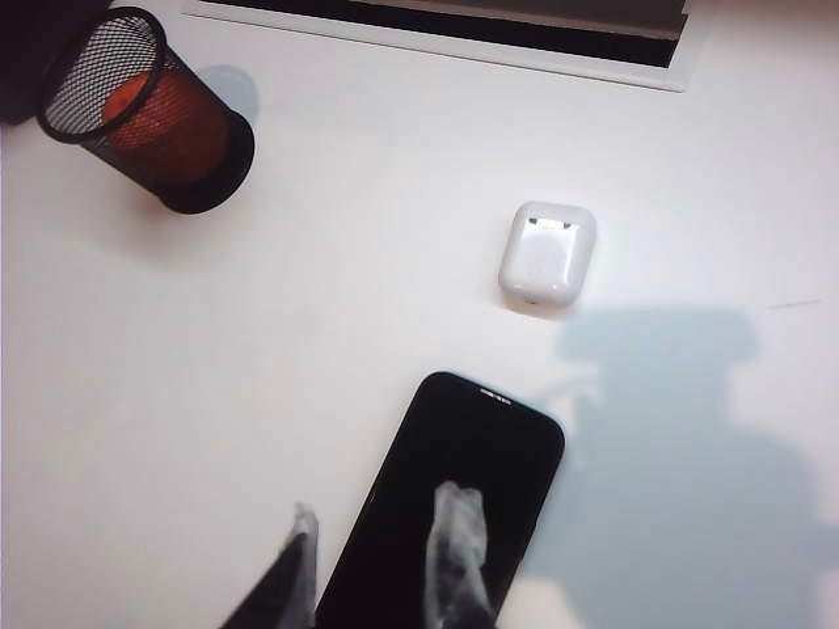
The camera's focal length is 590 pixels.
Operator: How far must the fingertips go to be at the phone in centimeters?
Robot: 21
